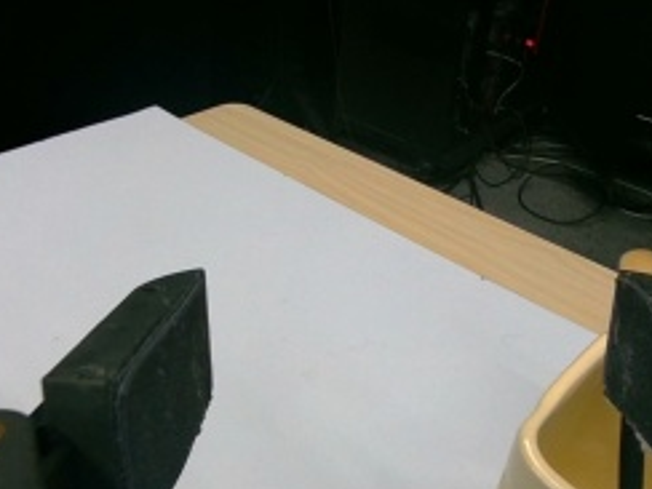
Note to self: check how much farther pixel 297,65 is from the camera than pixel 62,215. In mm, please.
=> Close to 1090mm.
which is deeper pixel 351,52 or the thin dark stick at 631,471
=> Pixel 351,52, I'd say.
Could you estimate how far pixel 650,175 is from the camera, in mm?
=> Maybe 1805mm.
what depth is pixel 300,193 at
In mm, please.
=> Close to 482mm.
